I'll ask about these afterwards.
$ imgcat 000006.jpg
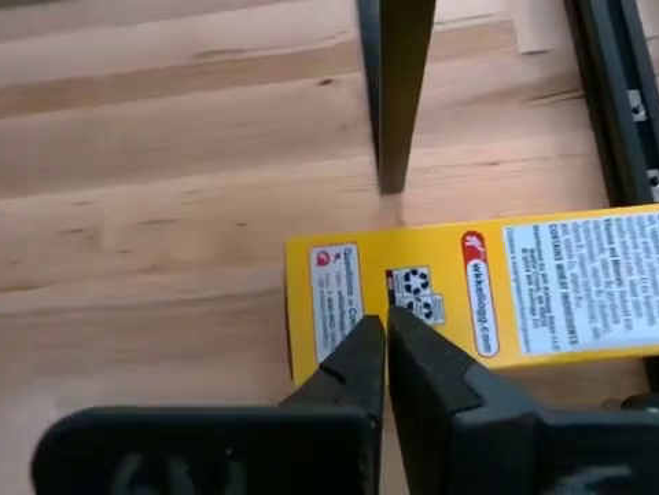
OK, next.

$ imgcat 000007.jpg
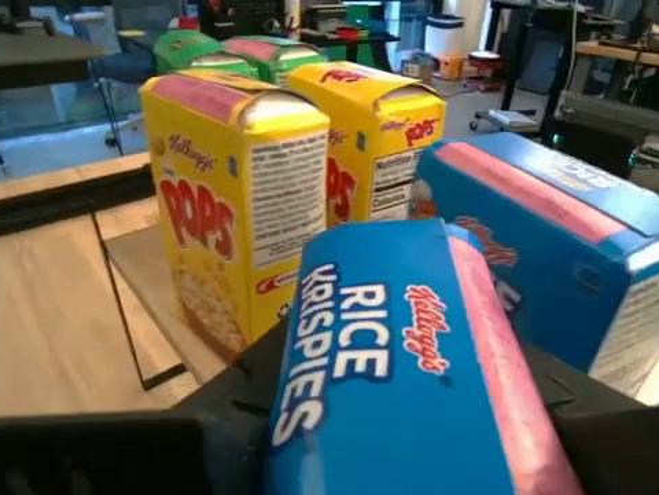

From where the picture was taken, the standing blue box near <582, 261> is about 9.1cm away.
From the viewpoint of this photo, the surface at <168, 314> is 24.8cm away.
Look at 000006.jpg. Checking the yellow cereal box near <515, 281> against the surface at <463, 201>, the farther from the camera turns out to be the surface at <463, 201>.
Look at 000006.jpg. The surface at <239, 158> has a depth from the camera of 21.6cm.
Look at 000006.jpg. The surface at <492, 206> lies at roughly 19.7cm from the camera.
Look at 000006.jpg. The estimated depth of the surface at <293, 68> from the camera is 22.1cm.
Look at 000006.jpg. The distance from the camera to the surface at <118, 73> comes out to 23.2cm.
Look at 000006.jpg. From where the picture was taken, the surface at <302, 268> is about 14.2cm away.
